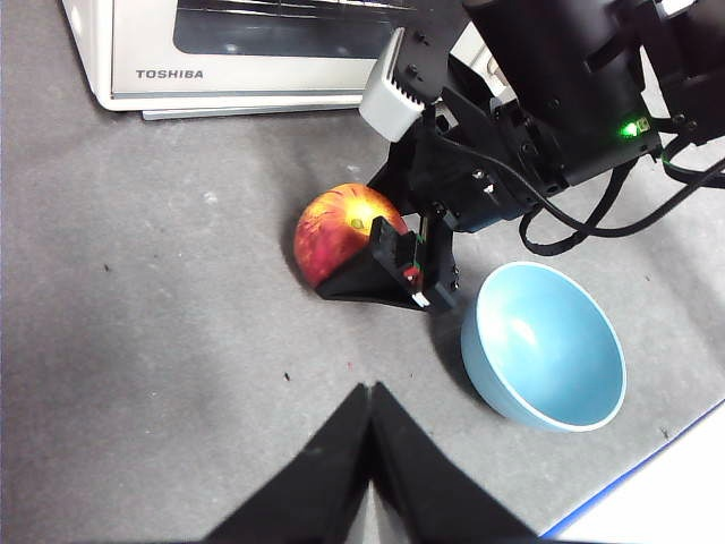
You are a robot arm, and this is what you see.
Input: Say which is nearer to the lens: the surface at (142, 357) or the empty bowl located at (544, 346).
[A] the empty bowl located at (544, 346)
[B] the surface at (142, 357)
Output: B
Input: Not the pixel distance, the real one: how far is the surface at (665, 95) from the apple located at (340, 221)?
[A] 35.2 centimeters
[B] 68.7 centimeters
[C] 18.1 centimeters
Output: C
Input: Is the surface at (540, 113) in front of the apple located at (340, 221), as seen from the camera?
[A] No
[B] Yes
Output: B
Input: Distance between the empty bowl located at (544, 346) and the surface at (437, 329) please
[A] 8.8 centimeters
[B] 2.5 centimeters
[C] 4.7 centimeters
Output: A
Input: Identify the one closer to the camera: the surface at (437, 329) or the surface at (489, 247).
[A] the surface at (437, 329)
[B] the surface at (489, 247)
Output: A
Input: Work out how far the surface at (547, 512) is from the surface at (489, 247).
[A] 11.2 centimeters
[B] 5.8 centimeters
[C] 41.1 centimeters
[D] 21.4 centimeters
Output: D
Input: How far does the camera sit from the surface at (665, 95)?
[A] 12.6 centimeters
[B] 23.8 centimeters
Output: B
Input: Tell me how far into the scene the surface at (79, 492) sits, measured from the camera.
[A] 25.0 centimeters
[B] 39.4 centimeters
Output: A
